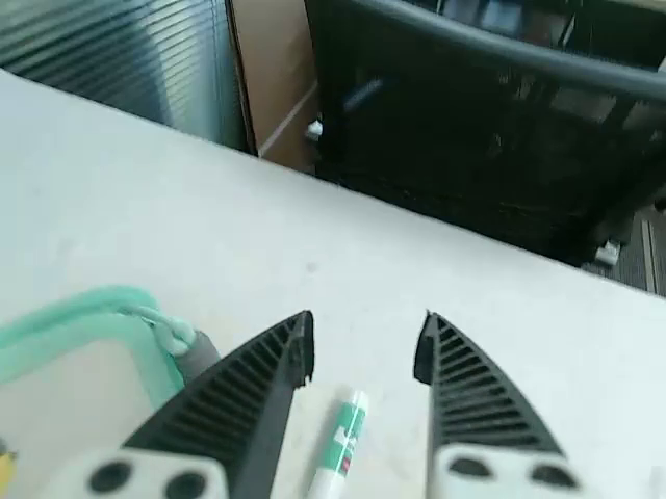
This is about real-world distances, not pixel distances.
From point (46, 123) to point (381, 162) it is 16.7 inches.
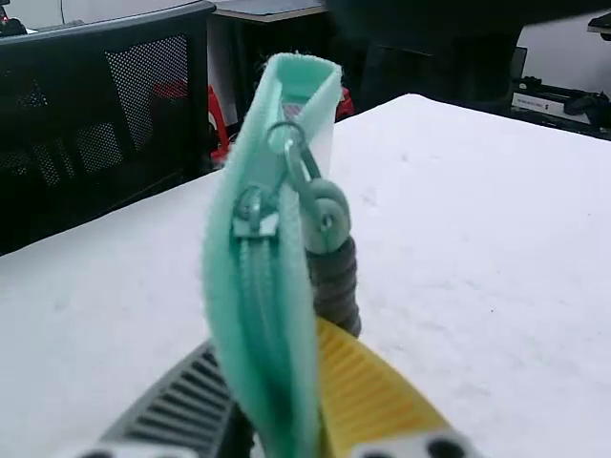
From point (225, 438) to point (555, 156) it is 23.8 inches.
